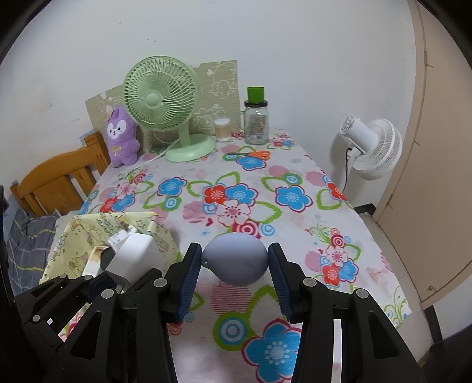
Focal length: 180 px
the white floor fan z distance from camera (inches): 21
